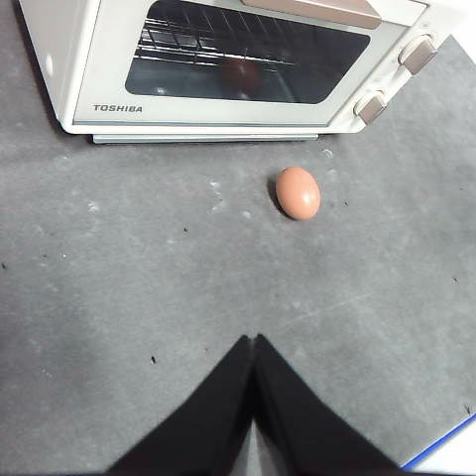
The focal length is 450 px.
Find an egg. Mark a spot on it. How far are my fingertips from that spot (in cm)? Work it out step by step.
Where the fingertips would meet: at (257, 346), depth ≈ 12.3 cm
Egg: at (297, 188), depth ≈ 46.9 cm
Ahead = object depth − fingertip depth = 46.9 − 12.3 = 34.6 cm
Right of the fingertips ≈ 4.5 cm
Down from the fingertips ≈ -8.1 cm
Total distance = √(ahead² + right² + down²) = √(34.6² + 4.5² + (-8.1)²) = 35.8 cm
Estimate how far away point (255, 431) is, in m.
0.33
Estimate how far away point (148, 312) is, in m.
0.35
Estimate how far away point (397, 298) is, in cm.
49.2
